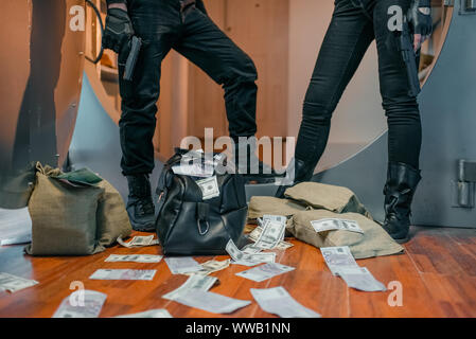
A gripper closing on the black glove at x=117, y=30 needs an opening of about 0.09 m.
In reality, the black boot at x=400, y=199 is 0.08 m wide.
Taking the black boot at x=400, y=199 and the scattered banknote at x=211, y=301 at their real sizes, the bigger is the black boot.
